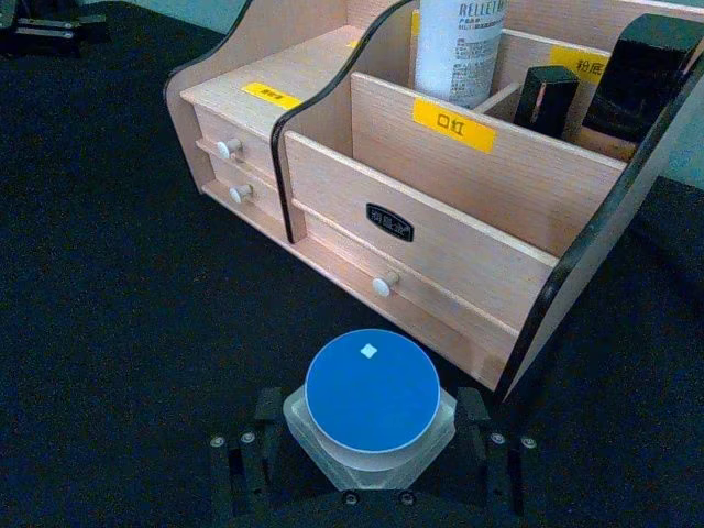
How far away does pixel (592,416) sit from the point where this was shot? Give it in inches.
I'd estimate 8.3 inches.

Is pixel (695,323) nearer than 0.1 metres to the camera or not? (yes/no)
no

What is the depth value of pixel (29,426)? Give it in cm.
It's about 22.4 centimetres away.

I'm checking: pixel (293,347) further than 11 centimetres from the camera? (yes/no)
yes

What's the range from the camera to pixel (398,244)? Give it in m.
Estimated at 0.226 metres.

